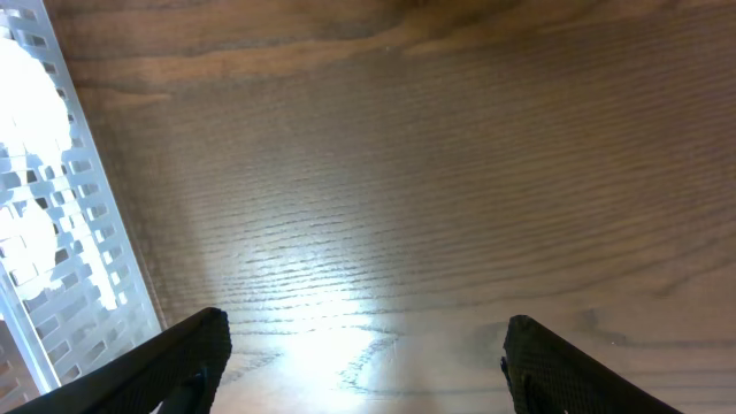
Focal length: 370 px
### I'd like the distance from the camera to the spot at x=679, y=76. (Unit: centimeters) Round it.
21 cm

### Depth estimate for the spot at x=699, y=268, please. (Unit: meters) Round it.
0.24 m

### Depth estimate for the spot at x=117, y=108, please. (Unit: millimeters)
222 mm

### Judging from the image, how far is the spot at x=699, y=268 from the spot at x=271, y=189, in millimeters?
283 mm

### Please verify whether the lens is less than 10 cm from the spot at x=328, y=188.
No

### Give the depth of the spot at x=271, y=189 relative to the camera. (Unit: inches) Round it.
9 in

